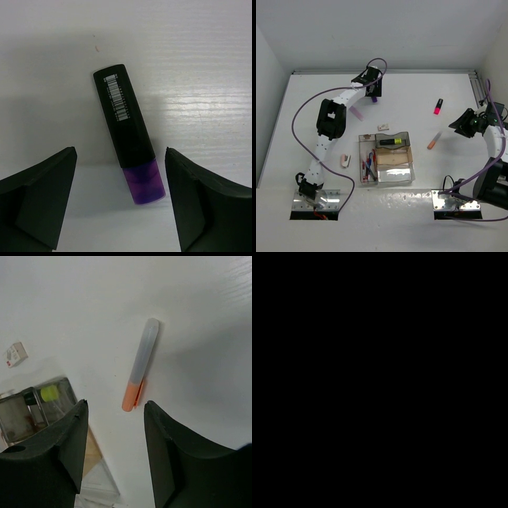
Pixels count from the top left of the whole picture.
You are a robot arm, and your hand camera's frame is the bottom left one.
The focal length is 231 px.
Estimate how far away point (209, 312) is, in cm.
21.2
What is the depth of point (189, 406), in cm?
25.6
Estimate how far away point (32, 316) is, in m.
0.37
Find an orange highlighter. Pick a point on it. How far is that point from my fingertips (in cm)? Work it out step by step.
Where the fingertips would meet: pixel (116, 404), depth ≈ 14.9 cm
Orange highlighter: pixel (143, 359), depth ≈ 25.9 cm
Forward = object depth - fingertip depth = 25.9 - 14.9 = 11.0 cm
Right of the fingertips ≈ 2.8 cm
Down from the fingertips ≈ -3.4 cm
Straight-line distance = √(forward² + right² + down²) = √(11.0² + 2.8² + (-3.4)²) = 11.8 cm
